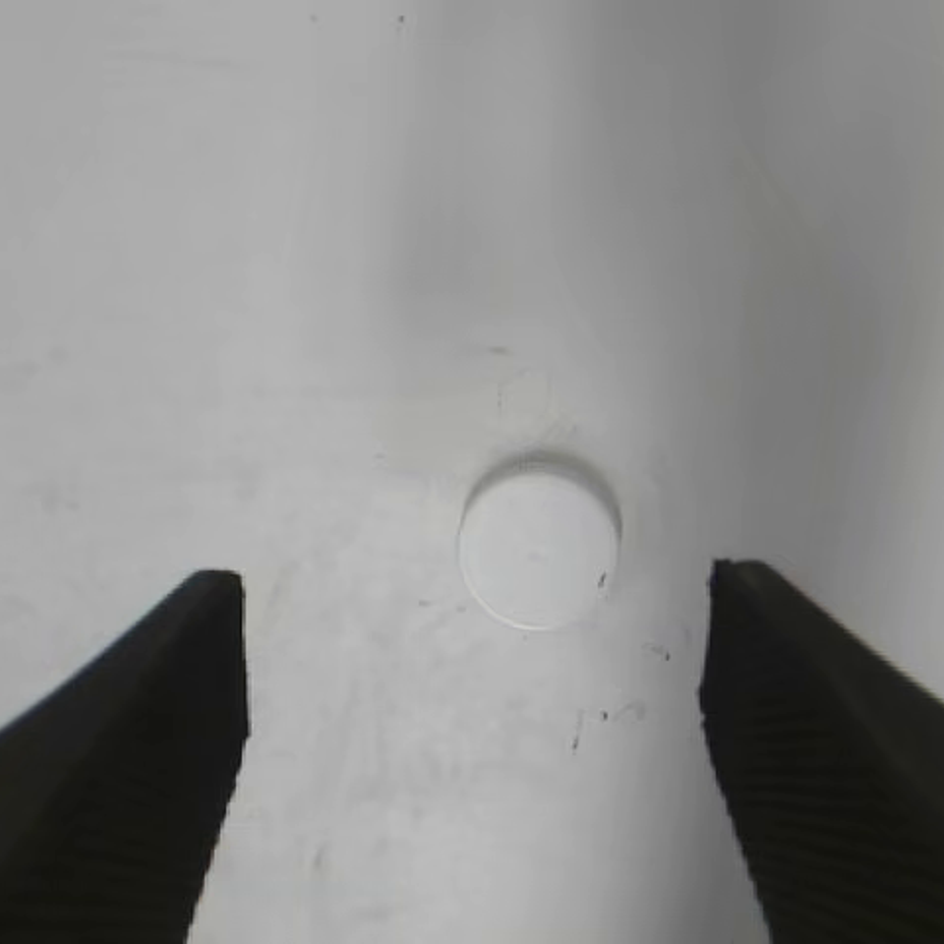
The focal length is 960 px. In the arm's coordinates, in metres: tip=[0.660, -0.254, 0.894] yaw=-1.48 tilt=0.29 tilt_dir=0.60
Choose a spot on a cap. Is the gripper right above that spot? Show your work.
Cap: at (539, 545)
Spot straight below the gripper: (532, 472)
Gap right in the picture ≈ 0.001 m
Gap up in the picture ≈ -0.017 m
Picture right, in the arm's axes = (cos(yaw), sin(yaw)) = (cos(-1.48), sin(-1.48)) = (0.091, -0.996)
Picture up, in the arm's axes = (-sin(yaw), cos(yaw)) = (0.996, 0.091)
Move = gap right · picture right + gap up · picture up = 0.001 · (0.091, -0.996) + (-0.017) · (0.996, 0.091) = (-0.017, -0.003) m
New position = tip + move = (0.660, -0.254) + (-0.017, -0.003) = (0.643, -0.257) m
Distance to move = √((-0.017)² + (-0.003)²) = 0.017 m
Lined up (within 0.02 m)? 0.017 < 0.02, so yes
